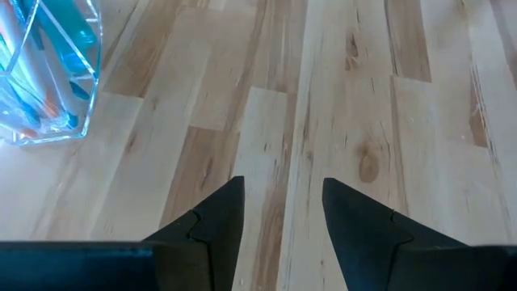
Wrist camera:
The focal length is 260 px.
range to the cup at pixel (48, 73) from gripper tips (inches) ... 7.3
